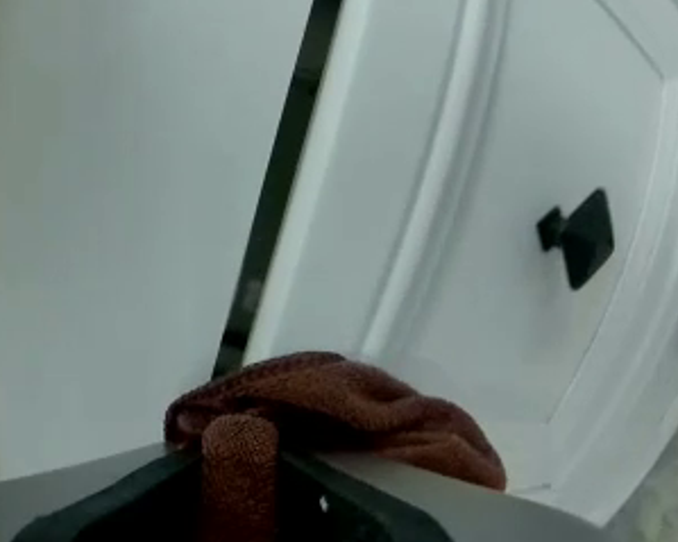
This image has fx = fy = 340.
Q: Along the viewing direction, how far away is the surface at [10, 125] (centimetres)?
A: 5.4 cm
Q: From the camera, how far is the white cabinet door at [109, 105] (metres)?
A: 0.063 m
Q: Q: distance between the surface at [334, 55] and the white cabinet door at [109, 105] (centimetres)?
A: 5.6 cm
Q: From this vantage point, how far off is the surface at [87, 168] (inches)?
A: 2.6 in
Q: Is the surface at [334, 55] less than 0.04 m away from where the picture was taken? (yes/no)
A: no
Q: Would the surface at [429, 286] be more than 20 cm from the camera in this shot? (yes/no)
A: no
